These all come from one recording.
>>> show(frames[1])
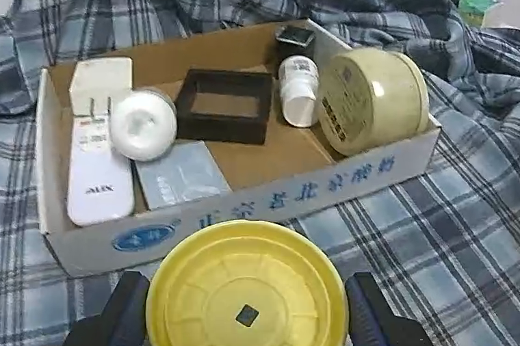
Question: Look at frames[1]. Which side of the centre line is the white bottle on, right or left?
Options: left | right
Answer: left

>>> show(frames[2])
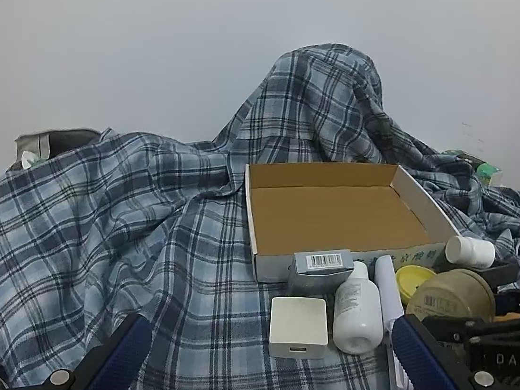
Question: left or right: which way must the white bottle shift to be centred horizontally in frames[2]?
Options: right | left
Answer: left

